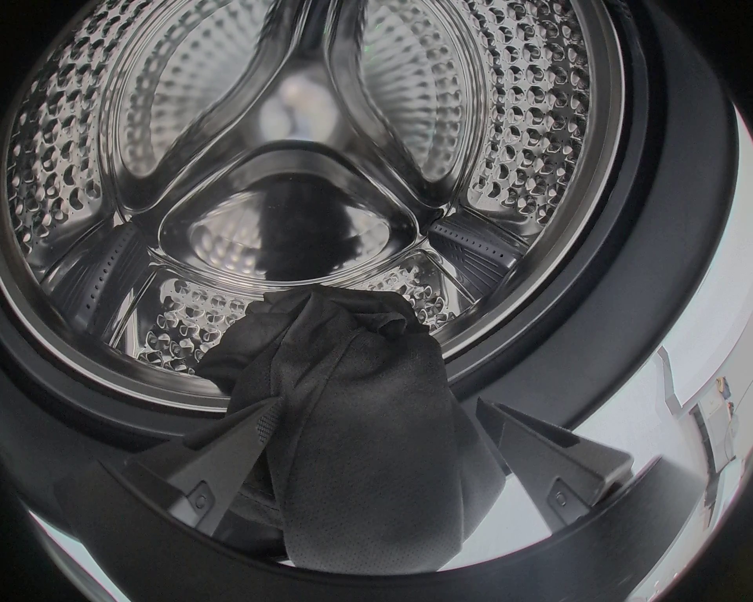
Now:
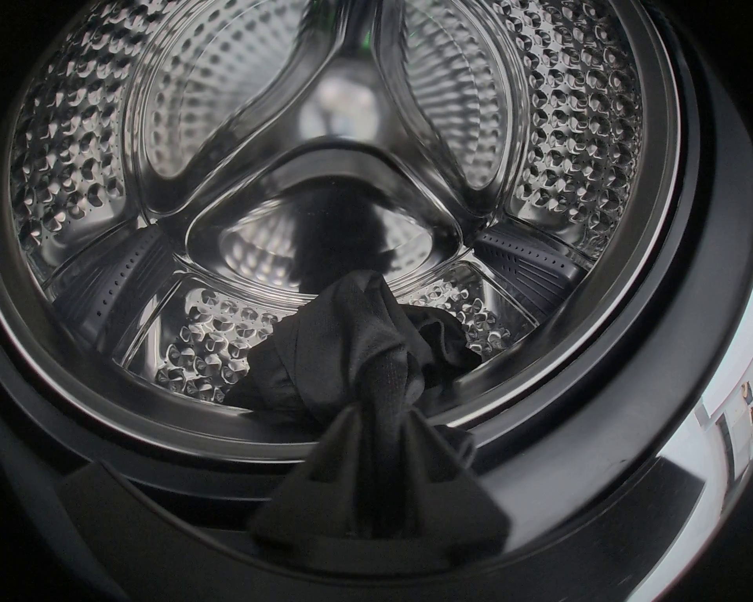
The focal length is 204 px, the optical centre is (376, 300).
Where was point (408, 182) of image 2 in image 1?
[364, 179]
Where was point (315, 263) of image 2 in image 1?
[280, 253]
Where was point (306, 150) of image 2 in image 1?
[267, 150]
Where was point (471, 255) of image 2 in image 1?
[426, 244]
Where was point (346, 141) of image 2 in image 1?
[302, 142]
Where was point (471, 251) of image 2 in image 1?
[426, 240]
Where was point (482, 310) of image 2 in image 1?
[433, 296]
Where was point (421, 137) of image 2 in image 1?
[374, 137]
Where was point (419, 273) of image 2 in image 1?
[378, 261]
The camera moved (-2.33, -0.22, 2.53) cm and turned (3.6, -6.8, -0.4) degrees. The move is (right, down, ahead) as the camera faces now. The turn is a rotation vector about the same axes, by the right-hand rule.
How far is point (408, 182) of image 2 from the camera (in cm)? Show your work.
In image 1: (364, 179)
Lens distortion: too large to triangulate
Depth ≈ 21.5 cm
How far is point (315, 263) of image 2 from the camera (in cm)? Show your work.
In image 1: (280, 253)
Lens distortion: small
Corrected for the turn = (280, 253) rotated by (-3.6, 6.8, 0.4) degrees = (309, 268)
Parallax in x = 309 − 315 = -6 px, too small to triangulate
Depth ≈ 27.4 cm
